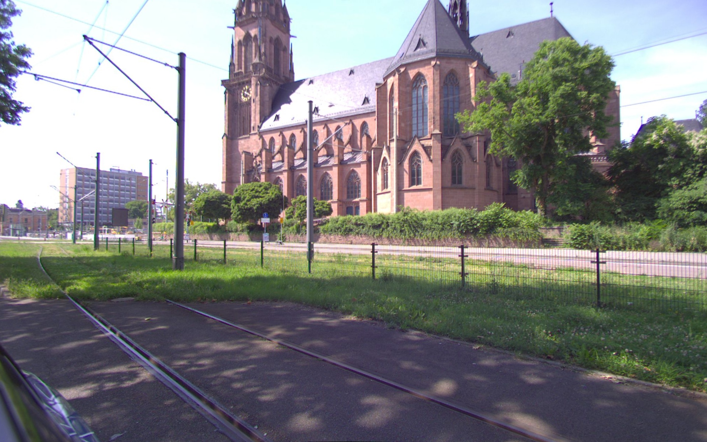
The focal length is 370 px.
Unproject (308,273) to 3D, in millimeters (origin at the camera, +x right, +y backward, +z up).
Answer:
(-1291, -11829, -1672)

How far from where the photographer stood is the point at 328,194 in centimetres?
5991

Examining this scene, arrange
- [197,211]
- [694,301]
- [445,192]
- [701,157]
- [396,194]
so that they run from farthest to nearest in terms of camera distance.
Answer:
[197,211] → [445,192] → [396,194] → [701,157] → [694,301]

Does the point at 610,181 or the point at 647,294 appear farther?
the point at 610,181

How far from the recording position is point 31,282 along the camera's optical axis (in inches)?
420

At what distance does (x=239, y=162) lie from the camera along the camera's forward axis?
77049 millimetres

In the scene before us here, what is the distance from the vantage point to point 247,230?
52067 mm

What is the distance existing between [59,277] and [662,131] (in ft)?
116

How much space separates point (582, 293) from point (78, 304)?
10321 millimetres

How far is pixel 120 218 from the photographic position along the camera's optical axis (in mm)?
64519

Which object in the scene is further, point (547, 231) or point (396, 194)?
point (396, 194)

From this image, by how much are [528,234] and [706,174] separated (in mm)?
12274

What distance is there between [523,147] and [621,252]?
10881 millimetres

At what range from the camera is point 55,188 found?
147 feet

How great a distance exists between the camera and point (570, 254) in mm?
23628

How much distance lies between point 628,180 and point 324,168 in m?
39.8

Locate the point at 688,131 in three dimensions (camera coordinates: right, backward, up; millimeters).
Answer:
(23398, -25275, 5892)

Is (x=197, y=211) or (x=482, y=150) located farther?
(x=197, y=211)

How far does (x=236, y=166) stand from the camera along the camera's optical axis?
7731 cm

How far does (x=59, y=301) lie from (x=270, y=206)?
39996 millimetres

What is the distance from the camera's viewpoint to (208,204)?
55.3 meters

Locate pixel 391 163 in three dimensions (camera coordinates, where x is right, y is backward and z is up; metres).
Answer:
(5.00, -42.18, 6.26)

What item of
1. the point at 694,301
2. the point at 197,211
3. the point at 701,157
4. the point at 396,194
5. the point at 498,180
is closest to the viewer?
the point at 694,301
